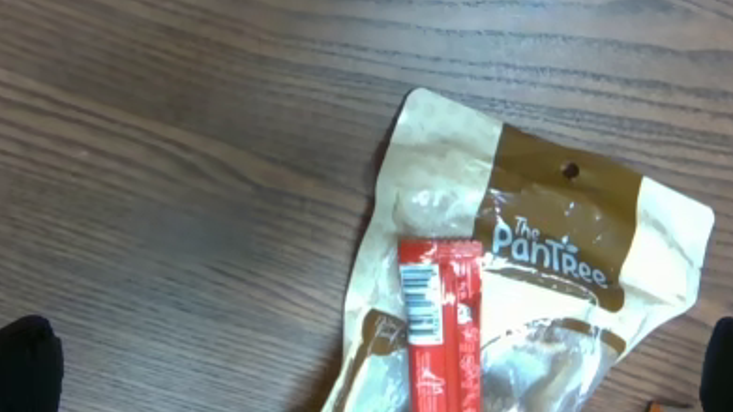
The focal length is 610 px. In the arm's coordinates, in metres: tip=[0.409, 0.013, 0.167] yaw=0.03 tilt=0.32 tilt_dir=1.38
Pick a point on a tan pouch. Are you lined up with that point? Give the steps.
Tan pouch: at (578, 229)
Where the gripper would land: (341, 159)
Gap right in the image ~ 0.099 m
Gap up in the image ~ -0.027 m
Image right, in the arm's axes = (cos(yaw), sin(yaw)) = (cos(0.03), sin(0.03)) = (1.000, 0.030)
Image up, in the arm's axes = (-sin(yaw), cos(yaw)) = (-0.030, 1.000)
Move = gap right * image right + gap up * image up = 0.099 * (1.000, 0.030) + (-0.027) * (-0.030, 1.000) = (0.100, -0.024) m
New position = tip + move = (0.409, 0.013) + (0.100, -0.024) = (0.509, -0.011) m
Length of the move = sqrt(0.100**2 + (-0.024)**2) = 0.103 m
Lined up (within 0.02 m)? 0.103 >= 0.02, so no
